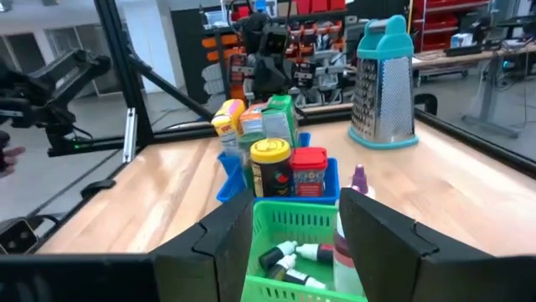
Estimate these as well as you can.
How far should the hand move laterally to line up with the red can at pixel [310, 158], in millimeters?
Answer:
right 42
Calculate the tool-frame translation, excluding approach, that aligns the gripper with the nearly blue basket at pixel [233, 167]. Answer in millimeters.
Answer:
left 63, down 98
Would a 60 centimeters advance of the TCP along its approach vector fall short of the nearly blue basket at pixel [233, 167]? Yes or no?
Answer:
No.
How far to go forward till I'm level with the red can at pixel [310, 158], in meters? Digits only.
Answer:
0.234
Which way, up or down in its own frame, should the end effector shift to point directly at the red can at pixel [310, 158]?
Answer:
down
